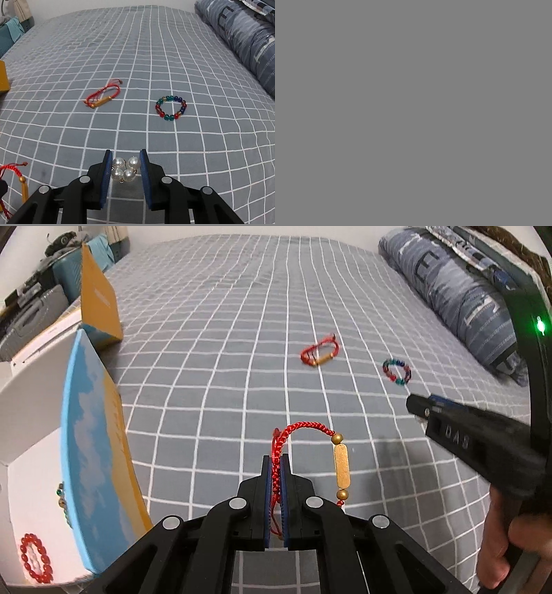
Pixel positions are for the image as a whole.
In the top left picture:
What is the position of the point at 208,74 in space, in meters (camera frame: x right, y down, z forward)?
(0.214, -0.113, 0.356)

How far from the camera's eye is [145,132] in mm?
226

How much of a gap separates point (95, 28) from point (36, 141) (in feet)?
2.219

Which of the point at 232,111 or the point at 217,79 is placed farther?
the point at 217,79

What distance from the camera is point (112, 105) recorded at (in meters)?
0.265

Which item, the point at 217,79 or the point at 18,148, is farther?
the point at 217,79

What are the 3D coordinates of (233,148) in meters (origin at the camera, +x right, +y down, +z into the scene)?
(0.186, 0.065, 0.204)

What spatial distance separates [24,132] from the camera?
213mm

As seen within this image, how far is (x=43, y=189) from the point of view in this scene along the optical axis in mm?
55

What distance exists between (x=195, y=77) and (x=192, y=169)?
0.251 meters

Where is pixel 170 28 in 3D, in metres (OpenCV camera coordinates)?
(0.181, -0.447, 0.614)

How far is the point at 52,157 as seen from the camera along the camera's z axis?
7.37 inches

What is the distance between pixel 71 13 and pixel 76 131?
107.6 cm

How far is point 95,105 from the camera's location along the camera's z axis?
25.9 cm

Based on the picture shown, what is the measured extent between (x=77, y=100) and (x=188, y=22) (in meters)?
0.794

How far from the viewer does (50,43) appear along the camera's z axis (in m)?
0.549

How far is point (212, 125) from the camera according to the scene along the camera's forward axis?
23.7cm

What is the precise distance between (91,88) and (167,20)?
67.6cm

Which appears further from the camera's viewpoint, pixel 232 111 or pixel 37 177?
pixel 232 111

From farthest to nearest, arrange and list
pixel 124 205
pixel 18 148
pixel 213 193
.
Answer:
pixel 18 148 > pixel 124 205 > pixel 213 193

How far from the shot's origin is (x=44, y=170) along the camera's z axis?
0.172 metres

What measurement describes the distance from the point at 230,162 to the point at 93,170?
22.9cm

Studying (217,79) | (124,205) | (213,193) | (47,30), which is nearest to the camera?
(213,193)
